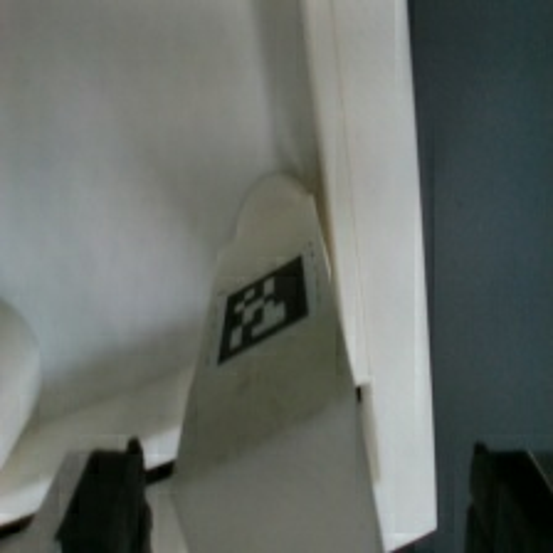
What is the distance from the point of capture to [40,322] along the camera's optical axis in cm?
15.7

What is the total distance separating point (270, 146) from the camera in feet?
0.480

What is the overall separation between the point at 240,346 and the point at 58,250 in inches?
4.17

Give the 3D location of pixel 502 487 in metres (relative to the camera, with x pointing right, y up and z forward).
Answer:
(0.042, -0.023, 0.073)

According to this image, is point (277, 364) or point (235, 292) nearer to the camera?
point (277, 364)

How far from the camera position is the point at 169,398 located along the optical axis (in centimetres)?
15.4

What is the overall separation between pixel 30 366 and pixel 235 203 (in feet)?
0.291

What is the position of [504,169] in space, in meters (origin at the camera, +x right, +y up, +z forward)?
(0.088, 0.023, 0.153)

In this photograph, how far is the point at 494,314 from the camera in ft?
0.544

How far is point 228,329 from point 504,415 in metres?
0.147

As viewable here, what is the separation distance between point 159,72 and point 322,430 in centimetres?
10.8

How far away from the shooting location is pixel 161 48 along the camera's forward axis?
13.8 centimetres

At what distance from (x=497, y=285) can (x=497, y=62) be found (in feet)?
0.168

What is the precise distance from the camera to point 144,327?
0.159 metres

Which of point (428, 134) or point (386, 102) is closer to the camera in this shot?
point (386, 102)

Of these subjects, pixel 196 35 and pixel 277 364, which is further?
pixel 196 35

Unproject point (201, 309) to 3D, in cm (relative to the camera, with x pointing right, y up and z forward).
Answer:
(-3.2, -0.9, 15.9)

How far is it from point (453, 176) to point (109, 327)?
141 mm

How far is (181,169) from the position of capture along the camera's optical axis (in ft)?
0.482

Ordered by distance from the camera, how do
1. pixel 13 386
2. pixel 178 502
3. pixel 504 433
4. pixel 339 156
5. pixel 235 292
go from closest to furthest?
pixel 178 502 < pixel 235 292 < pixel 339 156 < pixel 13 386 < pixel 504 433

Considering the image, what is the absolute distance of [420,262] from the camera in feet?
0.417

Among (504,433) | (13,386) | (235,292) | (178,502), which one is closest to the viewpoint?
(178,502)

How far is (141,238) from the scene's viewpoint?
0.152 metres
